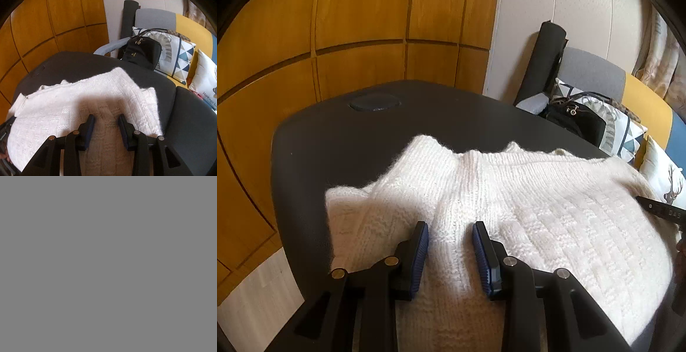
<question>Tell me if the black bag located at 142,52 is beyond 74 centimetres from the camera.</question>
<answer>no</answer>
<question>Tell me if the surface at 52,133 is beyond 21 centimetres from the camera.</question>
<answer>no</answer>
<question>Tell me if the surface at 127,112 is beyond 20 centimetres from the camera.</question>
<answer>no</answer>
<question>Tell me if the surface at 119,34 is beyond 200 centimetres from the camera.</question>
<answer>no</answer>
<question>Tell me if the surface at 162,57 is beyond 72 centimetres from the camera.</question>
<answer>no</answer>
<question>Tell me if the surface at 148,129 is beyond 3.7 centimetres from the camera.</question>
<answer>yes</answer>
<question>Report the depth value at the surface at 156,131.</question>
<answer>about 8.5 centimetres</answer>
